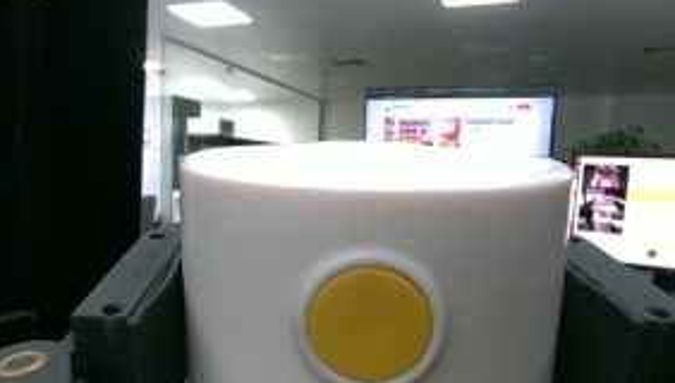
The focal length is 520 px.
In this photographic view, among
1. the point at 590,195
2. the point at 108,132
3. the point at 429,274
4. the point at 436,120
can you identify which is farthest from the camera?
the point at 436,120

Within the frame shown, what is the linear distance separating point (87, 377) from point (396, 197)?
0.048m

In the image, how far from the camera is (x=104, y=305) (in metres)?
0.071

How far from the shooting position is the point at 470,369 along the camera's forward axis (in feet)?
0.223

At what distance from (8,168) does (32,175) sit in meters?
0.055

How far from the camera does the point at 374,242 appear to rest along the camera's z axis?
63 millimetres

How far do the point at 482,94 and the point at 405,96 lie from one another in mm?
705

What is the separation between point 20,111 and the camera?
47.32 inches

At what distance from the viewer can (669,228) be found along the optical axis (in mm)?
1542

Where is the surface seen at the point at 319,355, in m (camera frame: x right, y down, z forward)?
(-0.002, 0.021, 0.065)

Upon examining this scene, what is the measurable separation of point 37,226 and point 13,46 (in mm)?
428

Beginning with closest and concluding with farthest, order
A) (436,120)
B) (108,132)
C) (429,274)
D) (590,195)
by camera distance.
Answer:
(429,274) → (108,132) → (590,195) → (436,120)

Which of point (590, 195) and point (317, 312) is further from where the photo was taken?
point (590, 195)

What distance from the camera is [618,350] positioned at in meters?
0.074

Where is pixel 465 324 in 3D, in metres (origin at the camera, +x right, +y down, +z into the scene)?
(0.016, 0.017, 0.067)

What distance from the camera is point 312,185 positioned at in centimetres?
6.4

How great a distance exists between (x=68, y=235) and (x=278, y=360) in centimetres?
135.3

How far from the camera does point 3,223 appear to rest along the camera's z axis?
1219mm

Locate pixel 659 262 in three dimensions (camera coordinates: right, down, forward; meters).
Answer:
(0.929, 0.206, 1.544)

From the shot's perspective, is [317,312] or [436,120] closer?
[317,312]

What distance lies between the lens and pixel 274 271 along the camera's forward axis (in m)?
0.066

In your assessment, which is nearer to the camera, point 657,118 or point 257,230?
point 257,230
